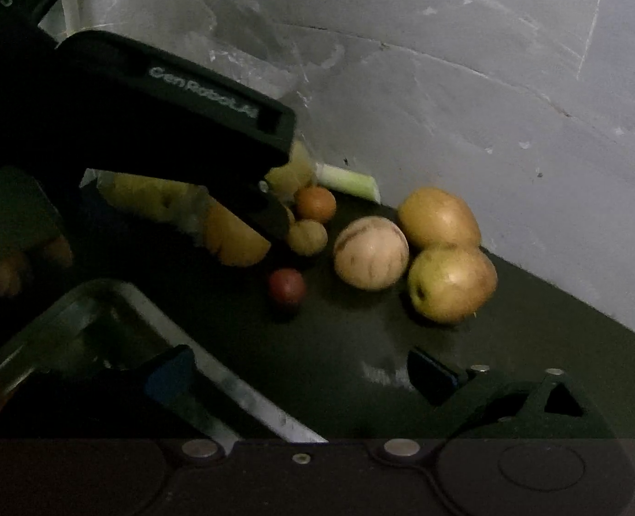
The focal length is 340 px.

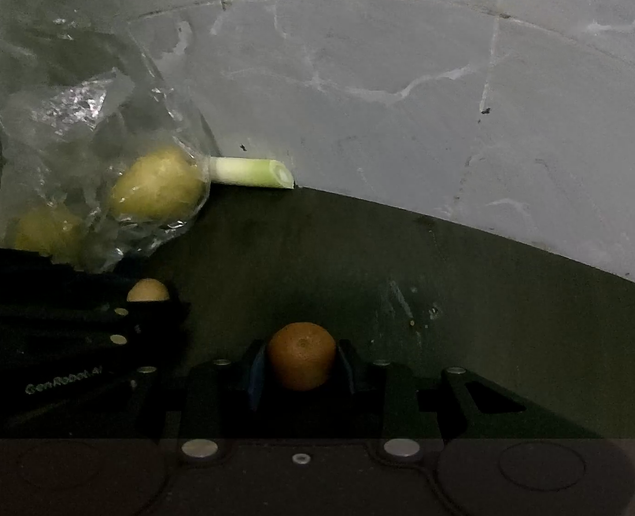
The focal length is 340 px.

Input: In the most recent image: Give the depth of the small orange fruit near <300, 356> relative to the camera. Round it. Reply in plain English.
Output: The small orange fruit near <300, 356> sits 5 inches from the camera.
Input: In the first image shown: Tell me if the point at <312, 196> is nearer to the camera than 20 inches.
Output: yes
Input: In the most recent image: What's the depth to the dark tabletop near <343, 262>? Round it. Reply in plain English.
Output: The dark tabletop near <343, 262> lies at roughly 8 inches from the camera.
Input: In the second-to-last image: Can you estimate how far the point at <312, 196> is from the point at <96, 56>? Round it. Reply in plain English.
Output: The direct distance between the point at <96, 56> and the point at <312, 196> works out to 8 inches.
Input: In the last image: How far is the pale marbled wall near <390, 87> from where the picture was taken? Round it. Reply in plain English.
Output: From the lens, the pale marbled wall near <390, 87> is about 7 inches away.
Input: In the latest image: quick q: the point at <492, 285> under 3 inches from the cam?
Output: no
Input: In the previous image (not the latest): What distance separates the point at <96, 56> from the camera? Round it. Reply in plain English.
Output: The camera is separated from the point at <96, 56> by 3 inches.
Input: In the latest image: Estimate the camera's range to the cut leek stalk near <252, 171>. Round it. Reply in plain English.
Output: In camera coordinates, the cut leek stalk near <252, 171> has a depth of 9 inches.
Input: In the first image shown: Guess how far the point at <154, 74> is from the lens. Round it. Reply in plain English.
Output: From where the picture was taken, the point at <154, 74> is about 3 inches away.
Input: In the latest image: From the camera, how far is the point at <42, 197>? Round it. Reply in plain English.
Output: The image puts the point at <42, 197> at a depth of 7 inches.
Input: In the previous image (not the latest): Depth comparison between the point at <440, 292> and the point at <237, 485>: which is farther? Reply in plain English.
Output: Checking the point at <440, 292> against the point at <237, 485>, the farther from the camera turns out to be the point at <440, 292>.
